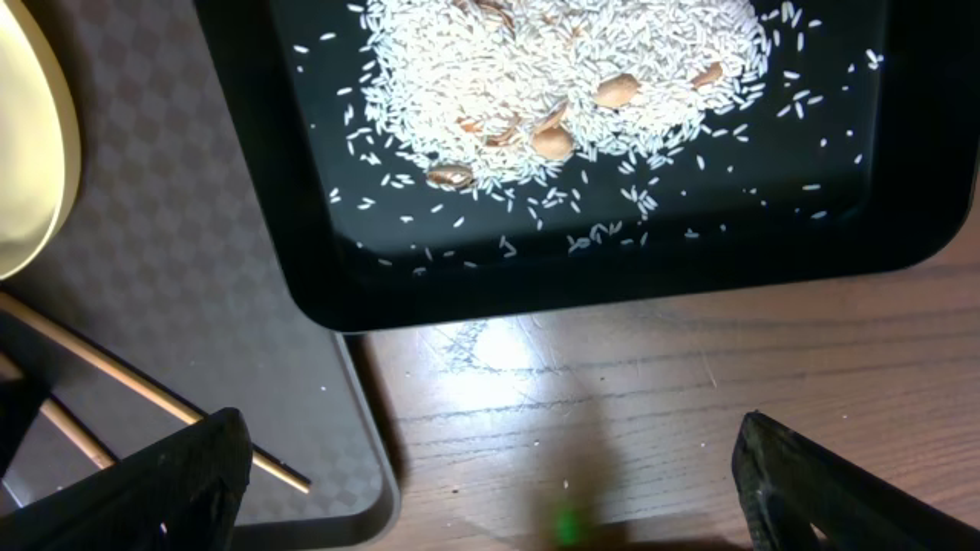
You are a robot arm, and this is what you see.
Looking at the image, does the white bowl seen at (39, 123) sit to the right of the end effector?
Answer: No
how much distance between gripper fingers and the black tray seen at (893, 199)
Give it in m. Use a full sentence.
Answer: Measured at the fingertips, my distance to the black tray is 0.217 m.
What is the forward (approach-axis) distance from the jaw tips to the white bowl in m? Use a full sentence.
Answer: Moving straight along its axis, the tool tip reaches the level of the white bowl after 0.176 m.
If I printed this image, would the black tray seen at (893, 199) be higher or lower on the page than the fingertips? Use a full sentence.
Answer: In the image, the black tray seen at (893, 199) appears higher than the fingertips.
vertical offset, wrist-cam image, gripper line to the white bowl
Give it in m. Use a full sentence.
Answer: To bring the jaws onto the white bowl vertically in the wrist view, the gripper should travel 0.038 m up.
